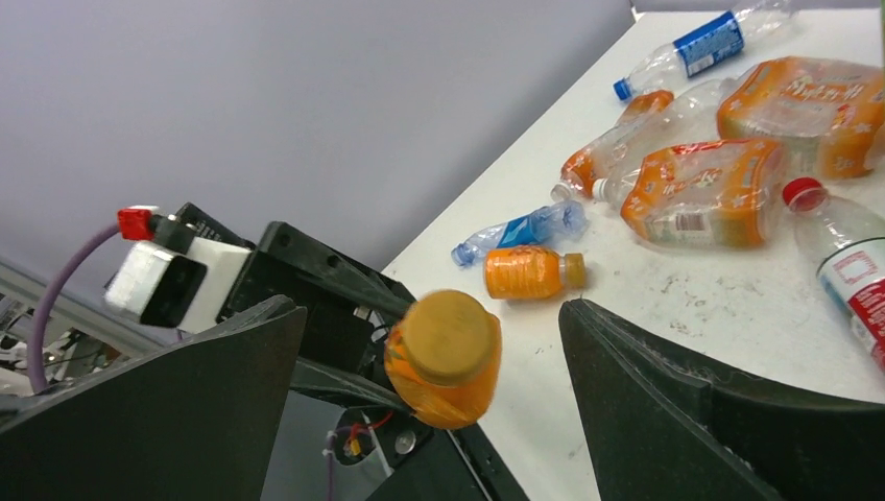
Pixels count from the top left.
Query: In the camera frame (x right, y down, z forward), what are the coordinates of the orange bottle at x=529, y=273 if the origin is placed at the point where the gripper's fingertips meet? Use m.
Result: [0.111, 0.011, 0.393]
